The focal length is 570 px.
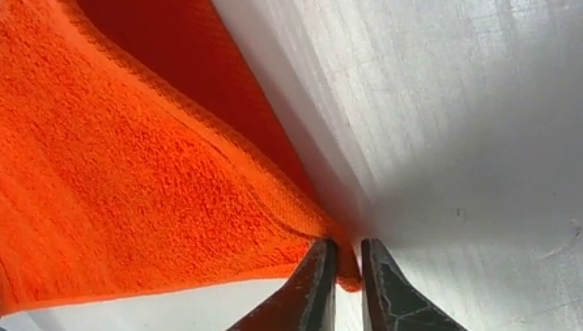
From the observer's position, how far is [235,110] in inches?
5.88

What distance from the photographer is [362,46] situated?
0.119 metres

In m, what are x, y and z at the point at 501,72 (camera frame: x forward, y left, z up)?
(0.100, -0.038, 0.017)

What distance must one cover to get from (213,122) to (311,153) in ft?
0.087

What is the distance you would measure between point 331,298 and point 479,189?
43mm

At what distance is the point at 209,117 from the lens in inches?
5.61

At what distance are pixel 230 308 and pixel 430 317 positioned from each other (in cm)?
16.0

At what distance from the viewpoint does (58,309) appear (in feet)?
1.559

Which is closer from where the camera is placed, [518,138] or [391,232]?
[518,138]

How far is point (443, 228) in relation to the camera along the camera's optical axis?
131 millimetres

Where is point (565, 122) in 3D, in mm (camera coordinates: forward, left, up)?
(96, -49, 8)

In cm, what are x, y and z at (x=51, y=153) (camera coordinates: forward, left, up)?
(23.0, 9.2, 0.4)

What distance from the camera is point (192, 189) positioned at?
0.175m

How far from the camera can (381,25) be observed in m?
0.113

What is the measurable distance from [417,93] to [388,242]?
1.87 inches

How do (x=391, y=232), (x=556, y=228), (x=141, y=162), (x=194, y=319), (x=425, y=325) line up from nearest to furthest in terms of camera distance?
(x=425, y=325) → (x=556, y=228) → (x=391, y=232) → (x=141, y=162) → (x=194, y=319)

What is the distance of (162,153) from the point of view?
0.176 m

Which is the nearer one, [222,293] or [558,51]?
[558,51]

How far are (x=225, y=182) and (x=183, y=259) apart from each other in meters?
0.055

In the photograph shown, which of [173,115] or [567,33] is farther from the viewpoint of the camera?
[173,115]

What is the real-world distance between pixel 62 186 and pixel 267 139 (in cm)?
12.7

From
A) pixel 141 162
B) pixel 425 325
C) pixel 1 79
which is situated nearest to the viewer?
pixel 425 325

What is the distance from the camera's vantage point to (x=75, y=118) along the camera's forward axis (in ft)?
0.655
